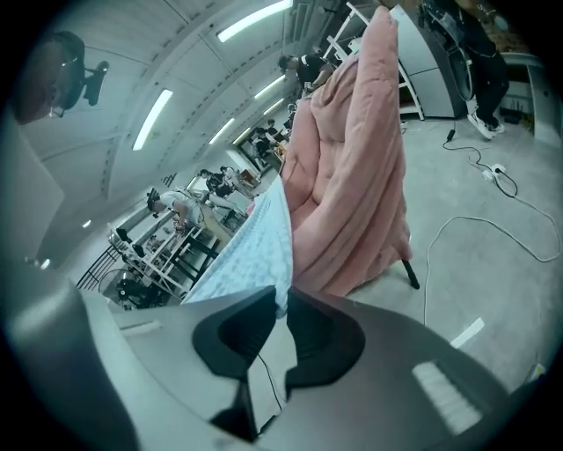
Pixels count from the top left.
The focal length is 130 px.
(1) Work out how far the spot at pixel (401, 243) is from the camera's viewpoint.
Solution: about 12.2in
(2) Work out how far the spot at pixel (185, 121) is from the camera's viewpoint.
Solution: about 92.6in
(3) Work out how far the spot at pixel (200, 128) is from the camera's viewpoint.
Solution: about 123.2in
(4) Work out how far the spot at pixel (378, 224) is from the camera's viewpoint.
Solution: about 10.0in
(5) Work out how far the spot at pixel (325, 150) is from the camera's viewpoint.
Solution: about 20.6in
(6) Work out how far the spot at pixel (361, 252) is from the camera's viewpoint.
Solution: about 11.3in
